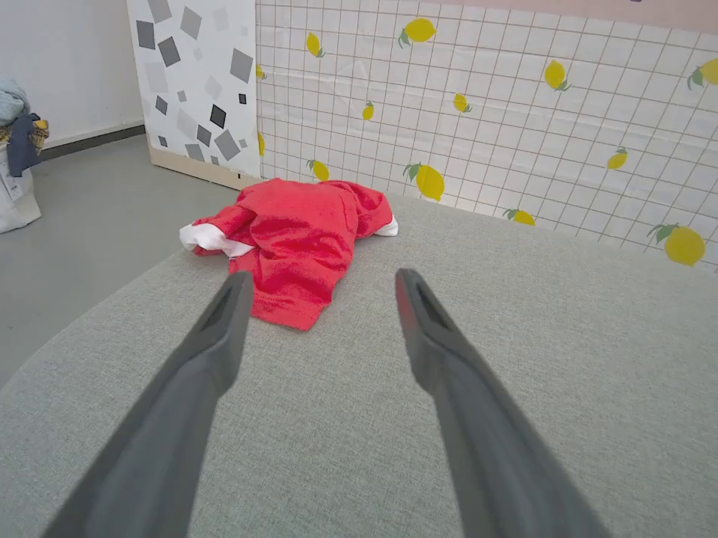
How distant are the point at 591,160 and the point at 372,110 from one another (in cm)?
51.9

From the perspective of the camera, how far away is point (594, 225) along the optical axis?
36.39 inches

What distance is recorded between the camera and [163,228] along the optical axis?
3.422 ft

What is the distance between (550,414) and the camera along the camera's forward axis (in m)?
0.25

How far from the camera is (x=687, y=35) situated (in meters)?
0.70

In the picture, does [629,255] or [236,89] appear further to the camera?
[236,89]

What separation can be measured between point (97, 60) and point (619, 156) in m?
1.85

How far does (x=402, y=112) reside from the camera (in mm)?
943

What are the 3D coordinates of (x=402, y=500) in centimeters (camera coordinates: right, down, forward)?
(2.3, 12.4, 20.3)

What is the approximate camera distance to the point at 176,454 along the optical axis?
0.06 m

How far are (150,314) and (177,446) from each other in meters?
0.27

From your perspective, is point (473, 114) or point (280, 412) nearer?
point (280, 412)

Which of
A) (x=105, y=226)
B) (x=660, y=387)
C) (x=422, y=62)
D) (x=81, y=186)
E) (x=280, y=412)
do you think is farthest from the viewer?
(x=81, y=186)

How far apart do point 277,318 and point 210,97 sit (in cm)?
109.9

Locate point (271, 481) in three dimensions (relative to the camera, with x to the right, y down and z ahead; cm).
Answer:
(-4.9, 11.9, 20.2)

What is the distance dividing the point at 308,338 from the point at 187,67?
1.18 m

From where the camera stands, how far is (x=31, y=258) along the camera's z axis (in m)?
0.86

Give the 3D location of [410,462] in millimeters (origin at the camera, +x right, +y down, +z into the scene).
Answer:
(29, 111, 218)

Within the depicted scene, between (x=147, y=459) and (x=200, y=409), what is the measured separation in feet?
0.05

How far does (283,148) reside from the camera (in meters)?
1.12

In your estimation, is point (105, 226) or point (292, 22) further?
point (105, 226)

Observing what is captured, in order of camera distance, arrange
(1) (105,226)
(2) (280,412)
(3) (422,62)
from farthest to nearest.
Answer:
(1) (105,226) → (3) (422,62) → (2) (280,412)

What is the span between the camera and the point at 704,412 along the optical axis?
26.6 cm
